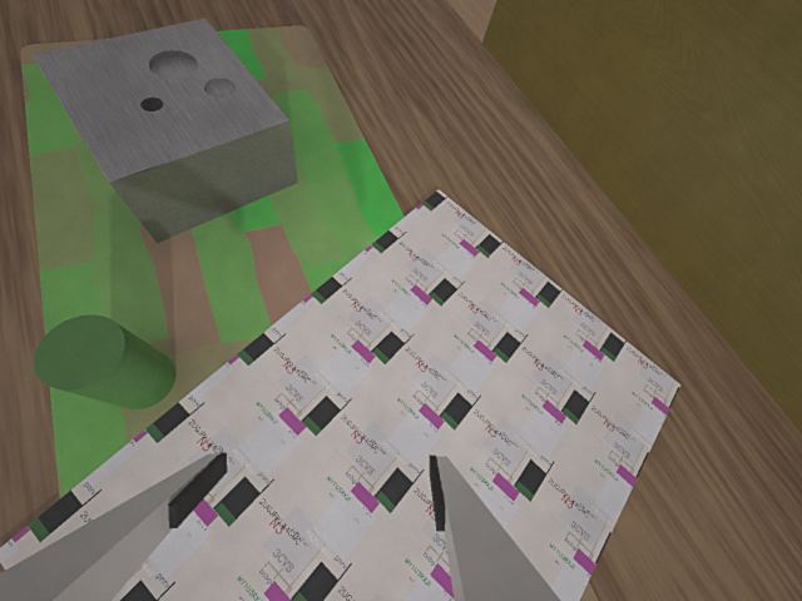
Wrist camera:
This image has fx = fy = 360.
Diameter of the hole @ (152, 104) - 0.4 inches
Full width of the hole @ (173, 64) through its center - 1.0 inches
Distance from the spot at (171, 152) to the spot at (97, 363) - 4.3 inches
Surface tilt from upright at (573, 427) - 90 deg
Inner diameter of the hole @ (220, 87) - 0.7 inches
